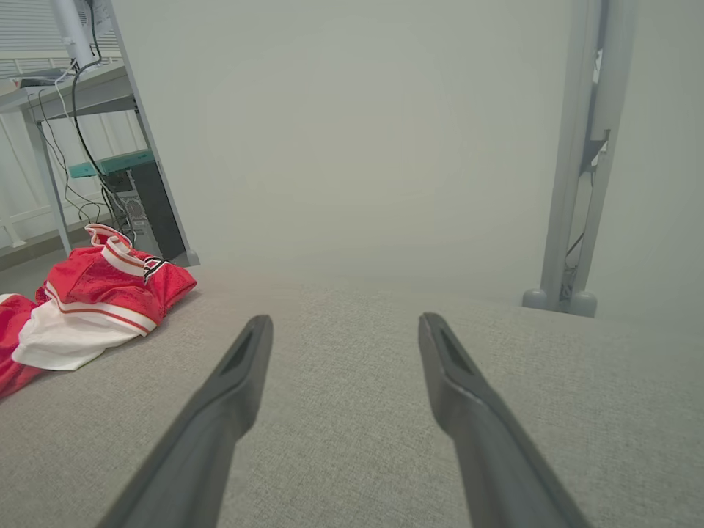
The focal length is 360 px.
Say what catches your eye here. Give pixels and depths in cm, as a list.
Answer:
- garment (40, 331): 33.2 cm

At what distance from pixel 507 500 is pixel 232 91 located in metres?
0.884

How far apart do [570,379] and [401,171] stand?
0.500m

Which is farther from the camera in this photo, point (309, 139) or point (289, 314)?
point (309, 139)

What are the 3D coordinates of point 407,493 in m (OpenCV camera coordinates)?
(0.031, 0.128, 0.191)

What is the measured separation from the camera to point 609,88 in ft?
1.692

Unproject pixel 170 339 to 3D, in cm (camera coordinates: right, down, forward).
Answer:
(-19.1, 8.0, 36.5)

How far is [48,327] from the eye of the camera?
33.9cm

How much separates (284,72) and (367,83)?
0.592 feet

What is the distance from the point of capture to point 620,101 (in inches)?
20.21

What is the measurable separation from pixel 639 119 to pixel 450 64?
0.277 m

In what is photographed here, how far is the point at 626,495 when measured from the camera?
0.586ft

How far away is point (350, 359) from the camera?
303 mm

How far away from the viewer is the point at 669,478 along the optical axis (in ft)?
0.607

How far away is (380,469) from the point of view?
0.205 m

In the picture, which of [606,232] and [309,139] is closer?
[606,232]

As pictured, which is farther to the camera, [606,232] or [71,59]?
[71,59]

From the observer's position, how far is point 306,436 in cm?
23.2
